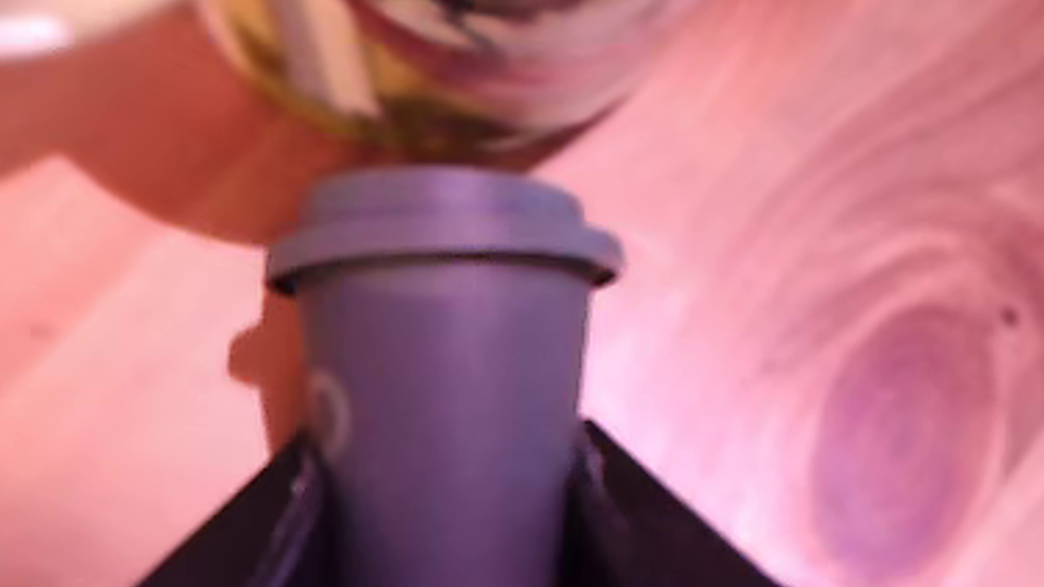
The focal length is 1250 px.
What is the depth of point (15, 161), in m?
0.155
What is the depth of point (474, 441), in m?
0.111
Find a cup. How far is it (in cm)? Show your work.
Position in the image: (444, 281)
Endpoints: (307, 384), (575, 440)
Size in pixels = sqrt((575 - 307)^2 + (440 - 384)^2) = 274 px
Physical size: about 2.6 cm
Depth = focal length * physical size / size in pixels = 1250 * 2.6 / 274 = 11.9 cm
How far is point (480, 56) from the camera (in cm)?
12.6
